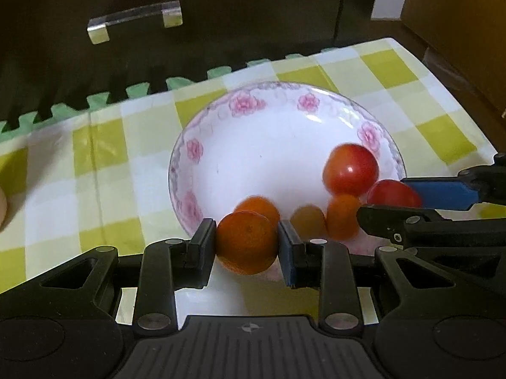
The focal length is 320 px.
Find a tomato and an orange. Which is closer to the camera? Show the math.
Tomato: at (351, 170), depth ~ 22.3 cm
Orange: at (247, 243), depth ~ 13.8 cm
Depths: 13.8 < 22.3
Closer to the camera: orange
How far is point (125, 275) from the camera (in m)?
0.092
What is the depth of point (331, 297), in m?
0.071
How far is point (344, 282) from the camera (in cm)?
7.8
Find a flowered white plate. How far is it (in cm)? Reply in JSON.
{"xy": [266, 140], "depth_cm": 28.3}
